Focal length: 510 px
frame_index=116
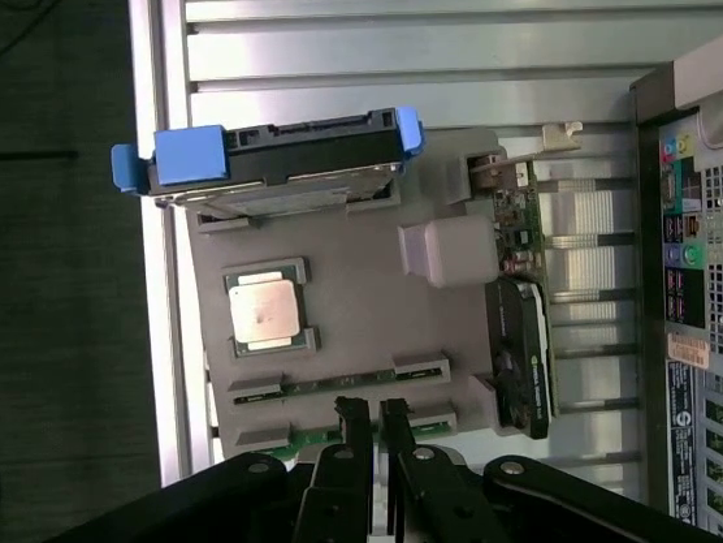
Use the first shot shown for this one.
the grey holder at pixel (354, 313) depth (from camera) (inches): 14
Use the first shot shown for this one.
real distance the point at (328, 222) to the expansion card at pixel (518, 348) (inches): 6
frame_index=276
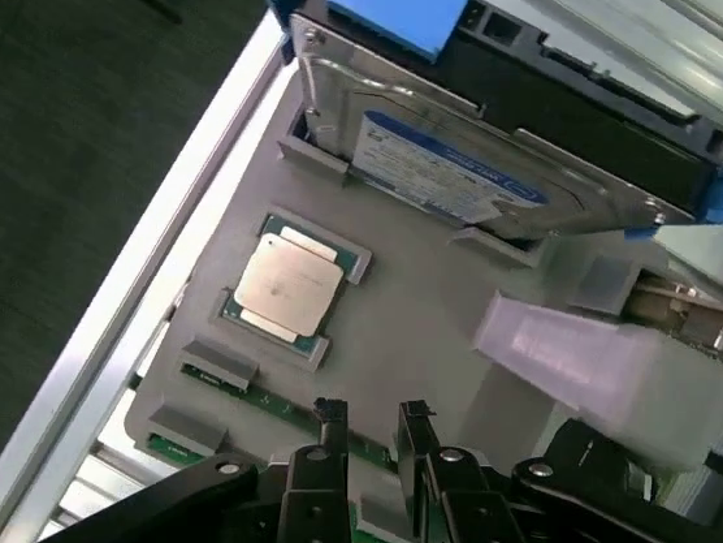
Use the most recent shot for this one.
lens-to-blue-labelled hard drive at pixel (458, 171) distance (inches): 6
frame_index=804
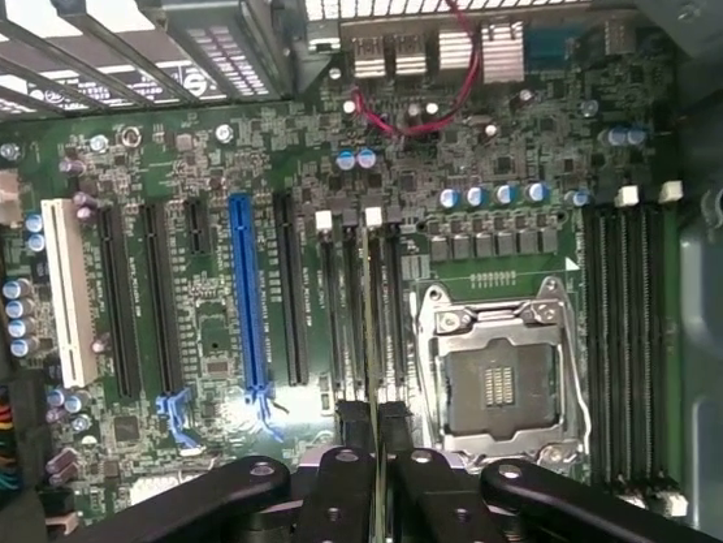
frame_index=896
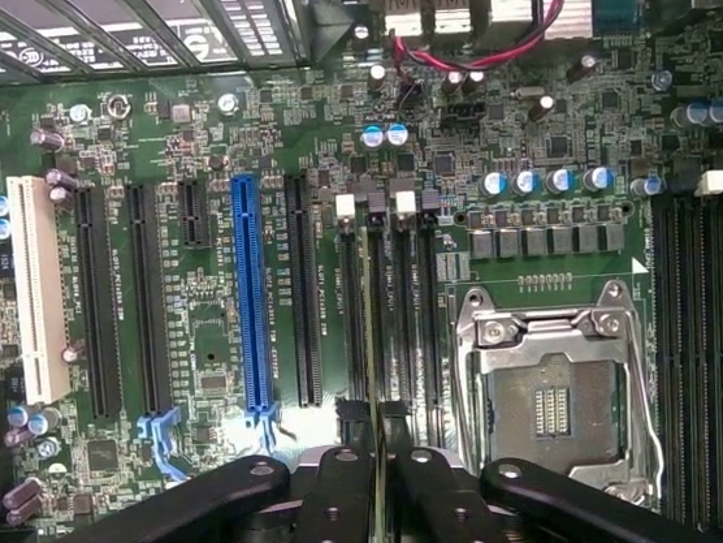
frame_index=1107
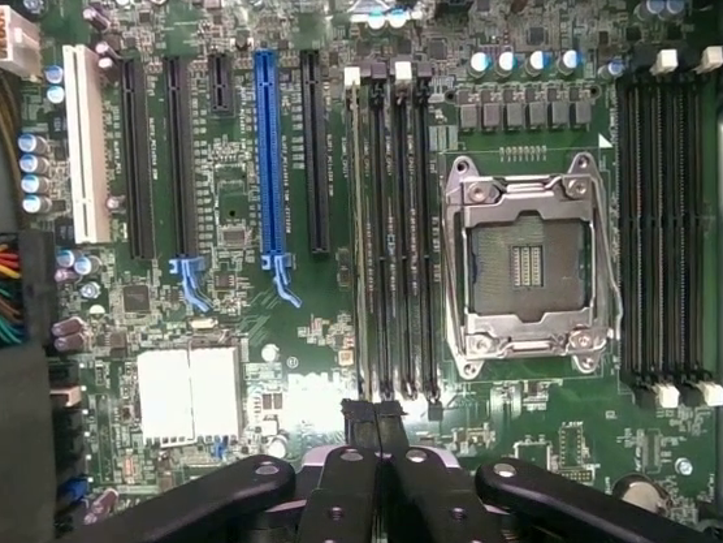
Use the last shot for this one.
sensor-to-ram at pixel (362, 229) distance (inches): 9
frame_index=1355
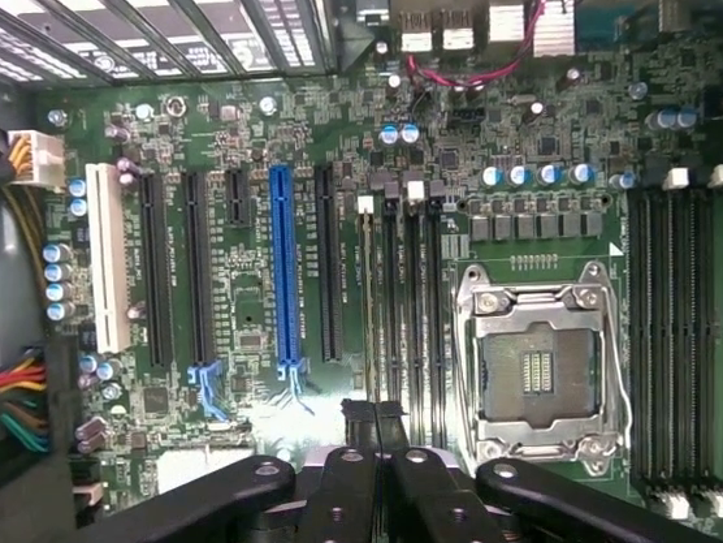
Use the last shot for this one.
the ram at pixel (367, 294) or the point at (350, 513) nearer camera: point at (350, 513)
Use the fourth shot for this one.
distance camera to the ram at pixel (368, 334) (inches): 8
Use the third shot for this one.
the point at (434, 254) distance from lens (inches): 9
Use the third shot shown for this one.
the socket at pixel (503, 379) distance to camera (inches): 10
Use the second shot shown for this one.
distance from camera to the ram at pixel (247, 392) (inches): 9
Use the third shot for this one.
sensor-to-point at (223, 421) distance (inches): 10
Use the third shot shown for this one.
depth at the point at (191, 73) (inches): 7
